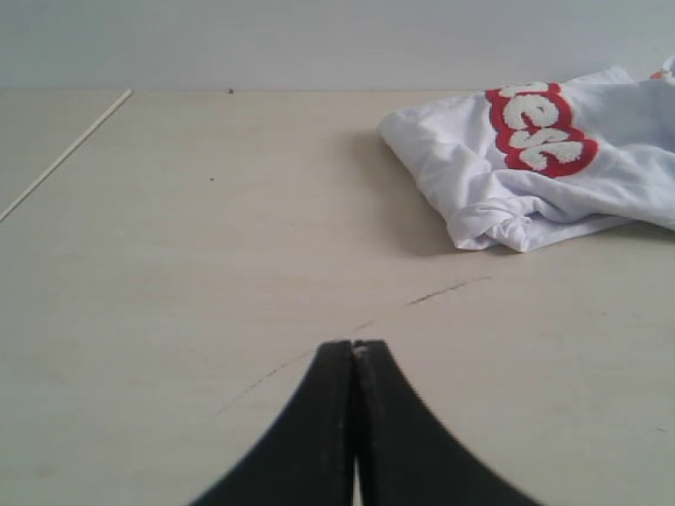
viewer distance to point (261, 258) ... 43.0 cm
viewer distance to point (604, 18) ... 58.7 cm
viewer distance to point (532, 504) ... 6.5 cm
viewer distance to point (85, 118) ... 64.5 cm
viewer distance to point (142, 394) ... 33.8 cm
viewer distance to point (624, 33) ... 59.4 cm
